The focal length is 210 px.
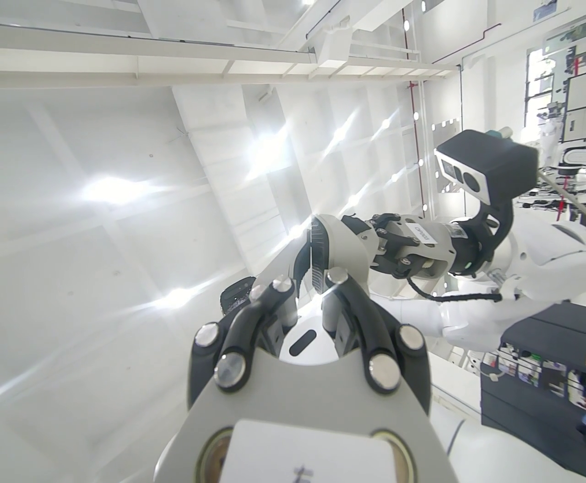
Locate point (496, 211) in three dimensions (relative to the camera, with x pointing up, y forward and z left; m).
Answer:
(0.014, 0.192, -0.176)

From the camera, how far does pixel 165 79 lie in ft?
6.72

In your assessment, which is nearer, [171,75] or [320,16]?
[171,75]

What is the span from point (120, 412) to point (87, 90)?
3.44 m

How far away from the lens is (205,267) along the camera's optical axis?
274.4cm

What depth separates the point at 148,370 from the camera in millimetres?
2399

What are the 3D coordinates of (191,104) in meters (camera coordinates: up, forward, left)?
(1.367, 2.303, 1.345)

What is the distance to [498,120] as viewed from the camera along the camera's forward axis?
193.43 inches

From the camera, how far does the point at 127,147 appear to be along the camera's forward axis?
7.263ft

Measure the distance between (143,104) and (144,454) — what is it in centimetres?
408.8

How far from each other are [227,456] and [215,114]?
3.06m

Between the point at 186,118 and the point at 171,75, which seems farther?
the point at 186,118

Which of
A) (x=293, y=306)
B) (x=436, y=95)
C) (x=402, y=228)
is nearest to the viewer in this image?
(x=293, y=306)

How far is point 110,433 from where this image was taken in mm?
2234

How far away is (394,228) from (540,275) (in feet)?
0.59

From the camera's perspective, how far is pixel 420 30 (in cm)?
494.9

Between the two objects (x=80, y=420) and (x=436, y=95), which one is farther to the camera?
(x=436, y=95)

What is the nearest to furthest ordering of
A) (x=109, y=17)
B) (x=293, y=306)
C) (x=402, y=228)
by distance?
(x=293, y=306), (x=402, y=228), (x=109, y=17)

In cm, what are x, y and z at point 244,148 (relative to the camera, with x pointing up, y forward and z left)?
(103.5, 273.1, 88.6)

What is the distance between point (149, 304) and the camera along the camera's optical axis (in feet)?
7.60

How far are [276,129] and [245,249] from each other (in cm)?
192.7

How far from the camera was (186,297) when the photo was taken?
2.60 meters

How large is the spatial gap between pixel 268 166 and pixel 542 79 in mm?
5857
